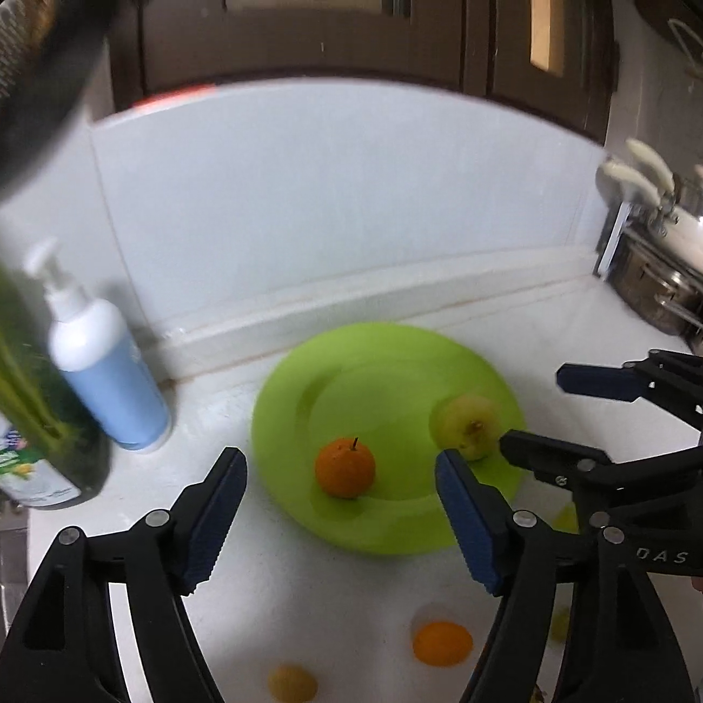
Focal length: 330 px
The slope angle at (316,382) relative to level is 27°.
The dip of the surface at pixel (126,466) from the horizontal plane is 0°.
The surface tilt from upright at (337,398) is 87°.
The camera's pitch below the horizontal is 43°.
